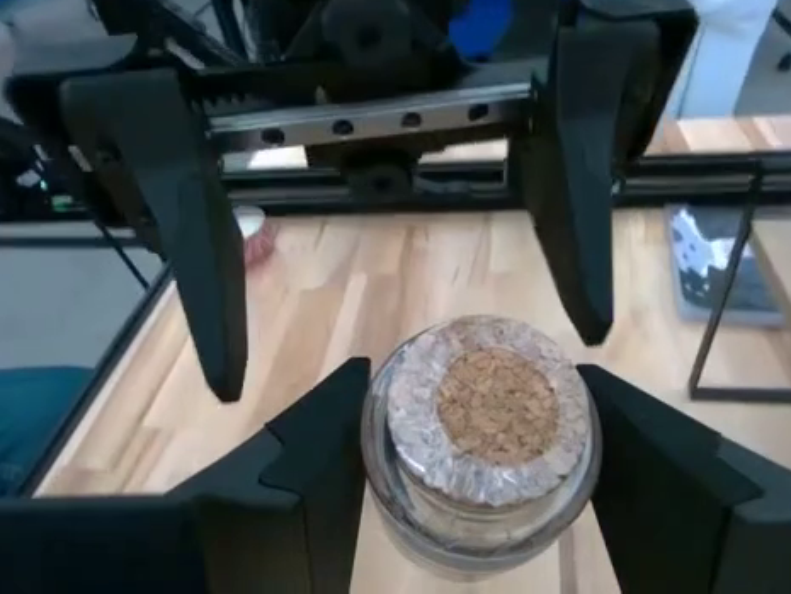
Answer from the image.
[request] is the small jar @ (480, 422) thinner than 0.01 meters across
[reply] no
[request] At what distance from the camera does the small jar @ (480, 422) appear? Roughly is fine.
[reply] I'd say 0.08 meters.
